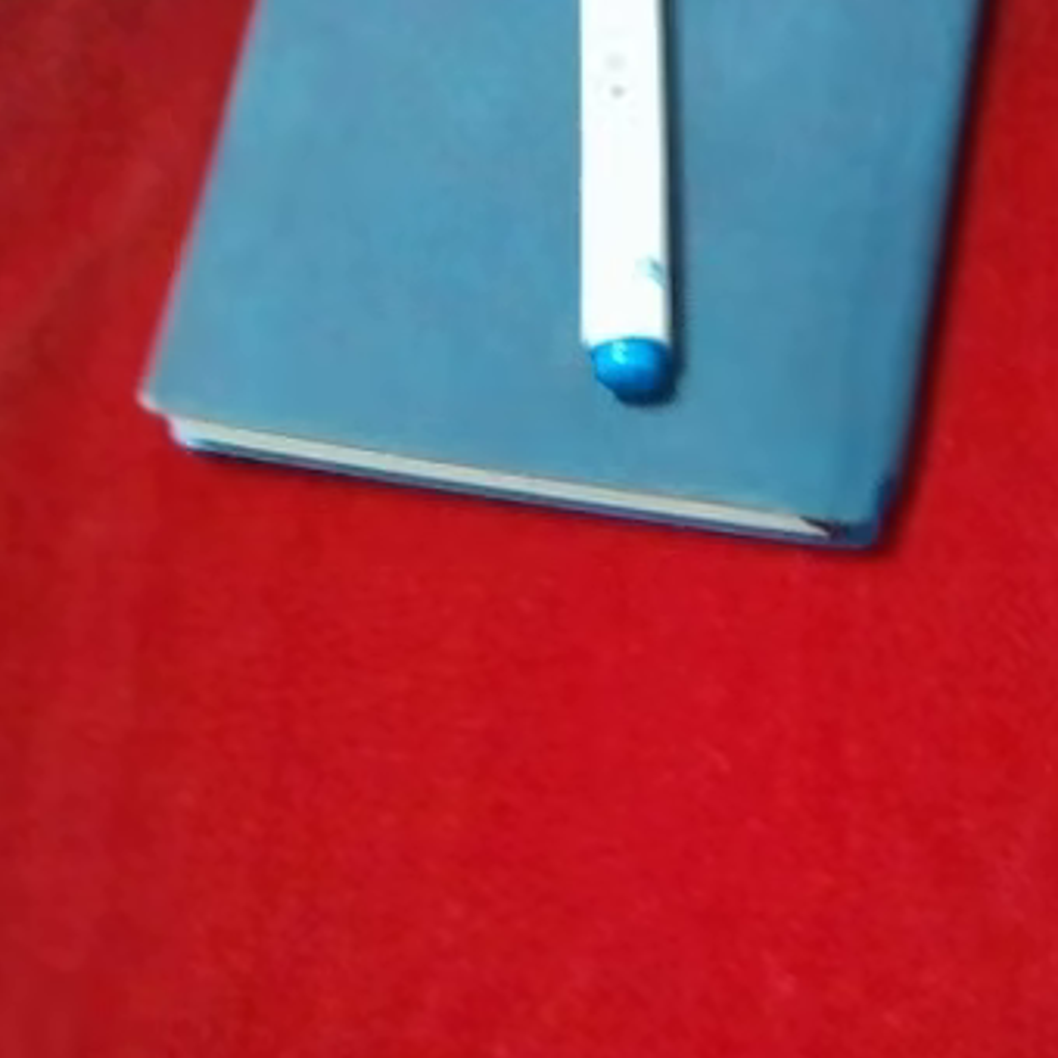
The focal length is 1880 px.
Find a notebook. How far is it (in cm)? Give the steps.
Position in the image: (384, 225)
Edge pixels: (216, 158), (942, 269)
Size in the image = √((942 - 216)² + (269 - 158)²) = 734 px
True size ≈ 15.2 cm
Distance from the camera = focal length · true size / size in the image = 1880 · 15.2 / 734 = 38.9 cm
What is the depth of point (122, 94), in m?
0.415
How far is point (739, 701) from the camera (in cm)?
38.2
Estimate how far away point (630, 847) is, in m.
0.373
